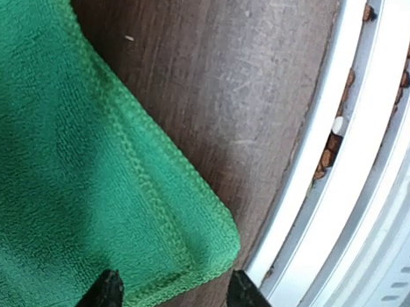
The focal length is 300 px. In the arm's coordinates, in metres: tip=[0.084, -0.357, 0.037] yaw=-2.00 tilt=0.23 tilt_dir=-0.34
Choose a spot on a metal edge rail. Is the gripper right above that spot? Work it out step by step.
Metal edge rail: pixel (373, 176)
Going straight down, the gripper lands at: (173, 255)
Offset right in the image ≈ 0.091 m
Offset up in the image ≈ 0.029 m
Image right, in the arm's axes = (cos(yaw), sin(yaw)) = (cos(-2.00), sin(-2.00)) = (-0.416, -0.909)
Image up, in the arm's axes = (-sin(yaw), cos(yaw)) = (0.909, -0.416)
Move = offset right × image right + offset up × image up = 0.091 × (-0.416, -0.909) + 0.029 × (0.909, -0.416) = (-0.011, -0.095) m
New position = tip + move = (0.084, -0.357) + (-0.011, -0.095) = (0.073, -0.452) m
Length of the move = √((-0.011)² + (-0.095)²) = 0.096 m
Lined up (within 0.02 m)? 0.096 ≥ 0.02, so no
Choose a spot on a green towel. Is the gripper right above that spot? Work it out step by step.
Green towel: pixel (13, 133)
Going straight down, the gripper lands at: (173, 255)
Offset right in the image ≈ -0.064 m
Offset up in the image ≈ 0.049 m
Image right, in the arm's axes = (cos(yaw), sin(yaw)) = (cos(-2.00), sin(-2.00)) = (-0.416, -0.909)
Image up, in the arm's axes = (-sin(yaw), cos(yaw)) = (0.909, -0.416)
Move = offset right × image right + offset up × image up = -0.064 × (-0.416, -0.909) + 0.049 × (0.909, -0.416) = (0.071, 0.038) m
New position = tip + move = (0.084, -0.357) + (0.071, 0.038) = (0.155, -0.319) m
Length of the move = √(0.071² + 0.038²) = 0.081 m
Lined up (within 0.02 m)? 0.081 ≥ 0.02, so no
